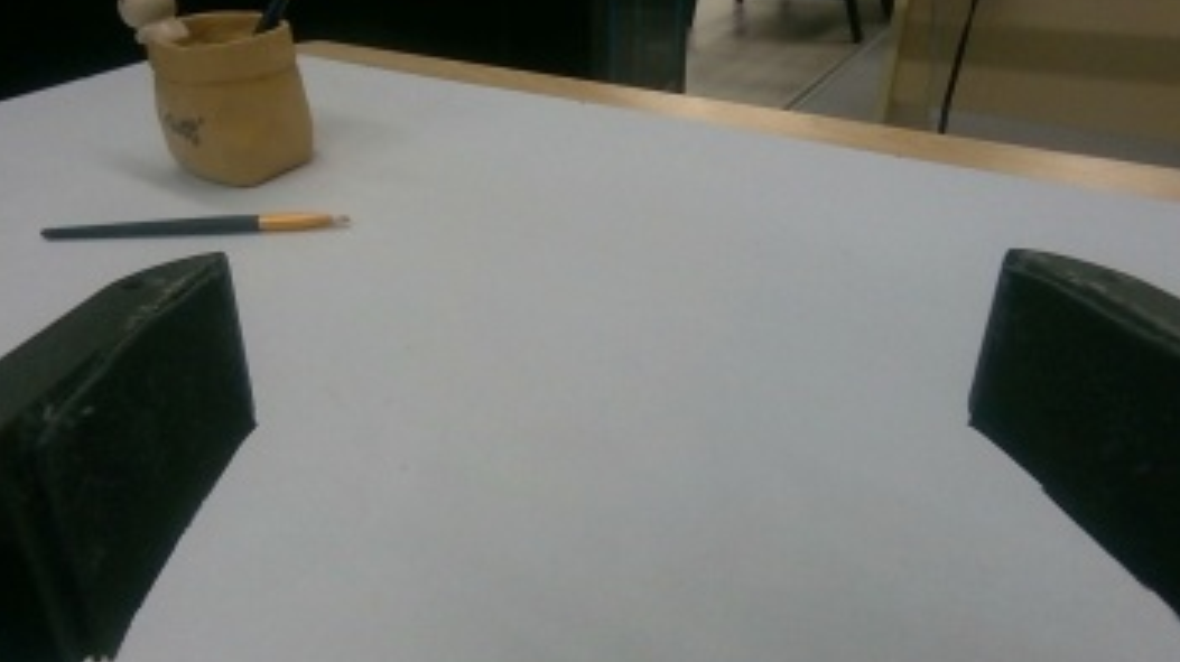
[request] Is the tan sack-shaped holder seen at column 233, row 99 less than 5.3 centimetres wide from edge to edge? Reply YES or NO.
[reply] NO
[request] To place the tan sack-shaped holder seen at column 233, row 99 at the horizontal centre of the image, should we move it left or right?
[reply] right
